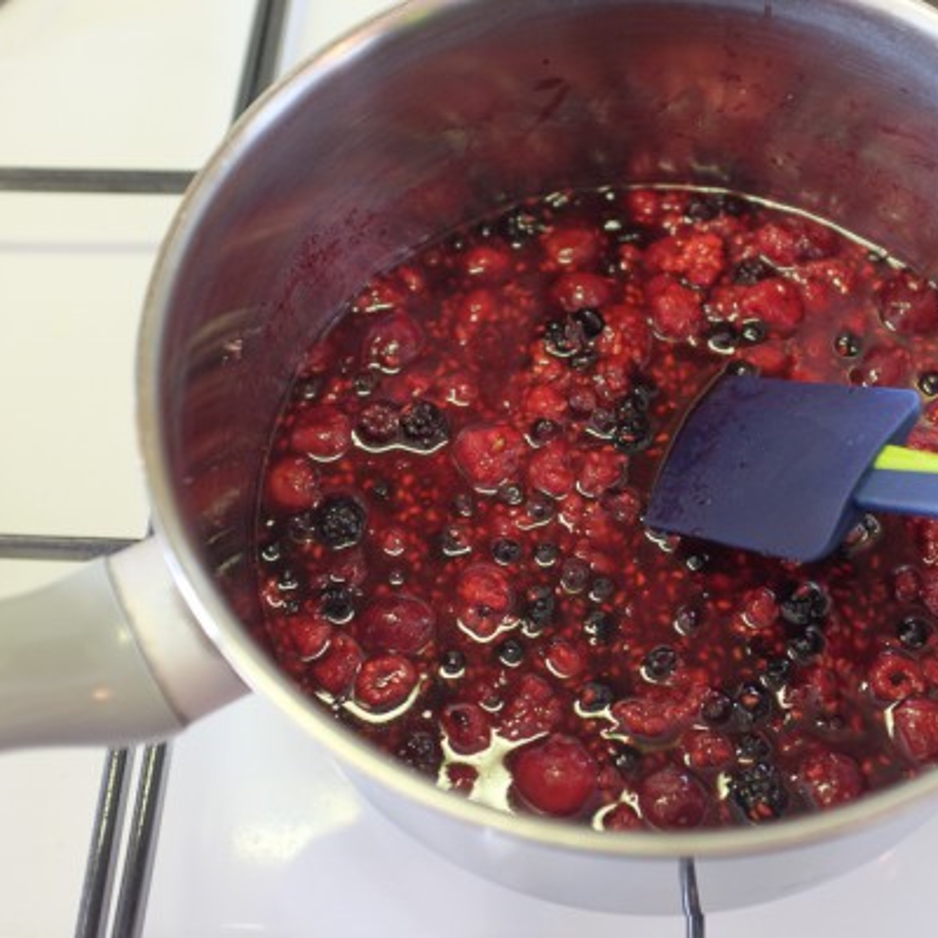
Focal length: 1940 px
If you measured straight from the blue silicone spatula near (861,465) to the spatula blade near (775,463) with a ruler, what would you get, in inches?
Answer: From the blue silicone spatula near (861,465) to the spatula blade near (775,463) it is 0.8 inches.
